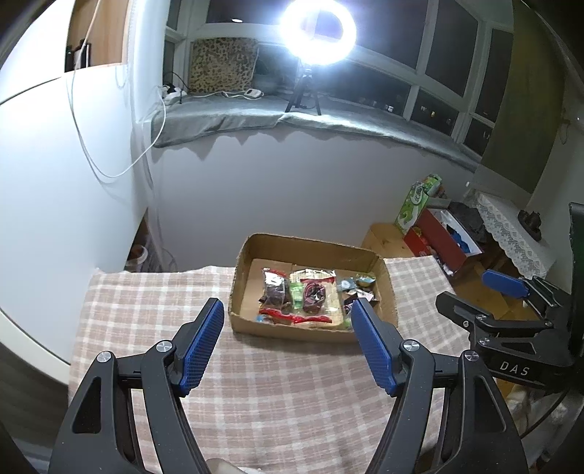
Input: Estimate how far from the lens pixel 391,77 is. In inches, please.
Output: Around 45.0 in.
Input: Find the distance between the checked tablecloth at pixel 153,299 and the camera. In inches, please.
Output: Around 13.1 in.
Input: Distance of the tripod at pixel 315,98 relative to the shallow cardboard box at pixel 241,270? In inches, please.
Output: Around 25.4 in.
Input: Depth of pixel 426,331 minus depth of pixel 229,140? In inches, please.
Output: Around -10.6 in.
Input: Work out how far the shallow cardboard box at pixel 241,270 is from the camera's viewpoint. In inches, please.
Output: Around 14.4 in.
